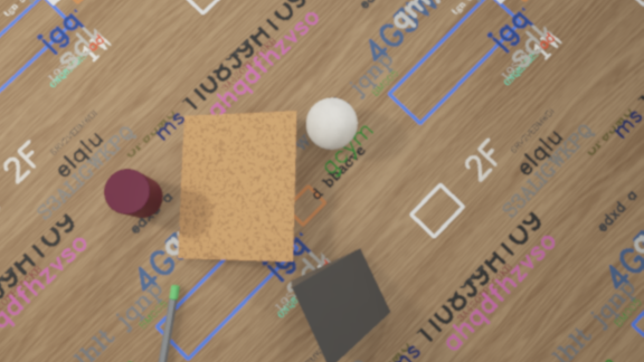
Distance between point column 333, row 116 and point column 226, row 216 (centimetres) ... 12
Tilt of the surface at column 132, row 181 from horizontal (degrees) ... 0
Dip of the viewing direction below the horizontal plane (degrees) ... 82
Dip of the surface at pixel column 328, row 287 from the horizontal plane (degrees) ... 55
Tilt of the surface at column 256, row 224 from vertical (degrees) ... 75
